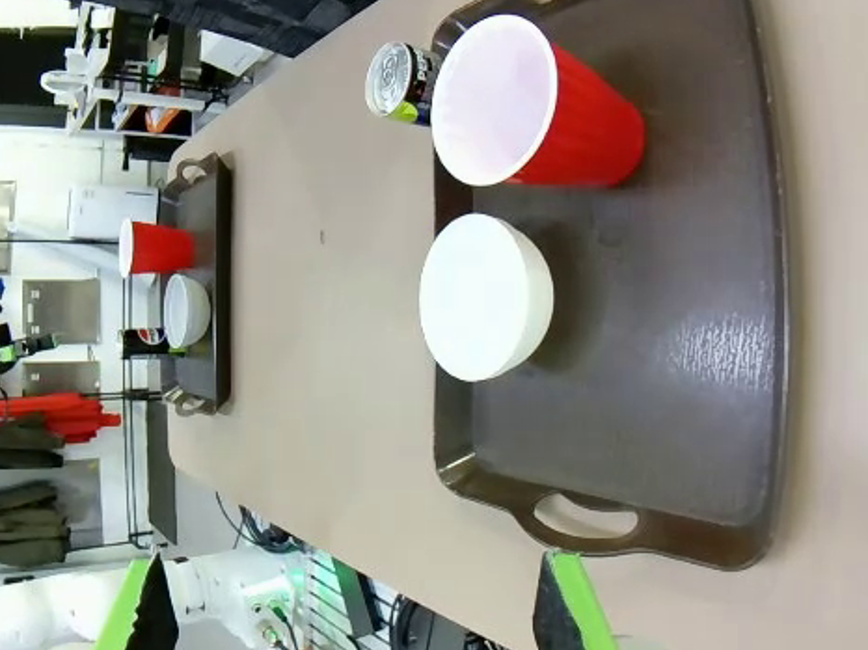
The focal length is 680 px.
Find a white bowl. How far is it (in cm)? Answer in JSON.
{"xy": [487, 291], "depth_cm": 43.2}
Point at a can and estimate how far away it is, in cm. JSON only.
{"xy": [399, 86], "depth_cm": 47.5}
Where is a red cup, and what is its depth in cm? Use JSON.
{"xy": [524, 114], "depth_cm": 33.3}
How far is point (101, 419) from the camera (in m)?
4.243
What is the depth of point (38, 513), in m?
4.028
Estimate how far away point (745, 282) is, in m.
0.328
